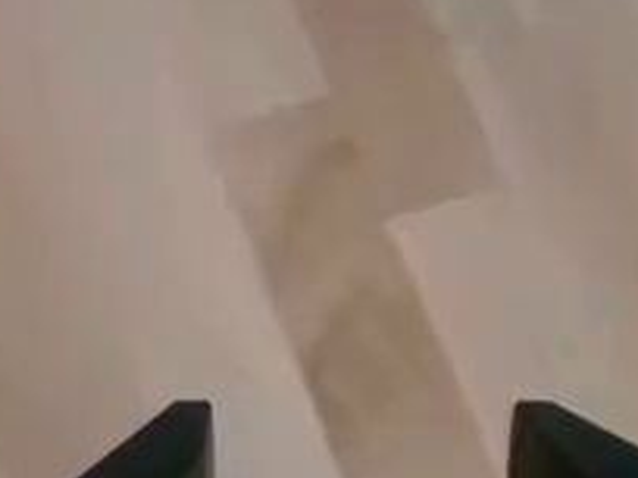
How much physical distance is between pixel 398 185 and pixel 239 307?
0.072m

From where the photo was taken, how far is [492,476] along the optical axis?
31.4cm

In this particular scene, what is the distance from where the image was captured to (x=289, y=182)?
330mm

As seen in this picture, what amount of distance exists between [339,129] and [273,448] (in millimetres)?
111

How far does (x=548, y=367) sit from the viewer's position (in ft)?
1.098

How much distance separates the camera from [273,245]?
1.051 ft

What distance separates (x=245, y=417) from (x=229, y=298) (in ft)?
0.122

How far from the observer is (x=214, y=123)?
1.081 feet

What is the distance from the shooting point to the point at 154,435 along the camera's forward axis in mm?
98

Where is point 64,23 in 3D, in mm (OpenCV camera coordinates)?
(-83, -70, 326)

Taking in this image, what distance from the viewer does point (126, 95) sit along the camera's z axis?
0.324 m

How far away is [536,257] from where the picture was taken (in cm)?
34.9

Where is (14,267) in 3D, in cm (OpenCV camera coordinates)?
(-9.0, 0.8, 29.1)

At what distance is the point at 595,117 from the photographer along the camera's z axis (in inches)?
14.94

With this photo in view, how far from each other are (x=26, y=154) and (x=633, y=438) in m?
0.215

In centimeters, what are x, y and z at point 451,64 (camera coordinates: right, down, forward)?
(4.6, -6.2, 36.7)

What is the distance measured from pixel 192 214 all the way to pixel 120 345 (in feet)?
0.160
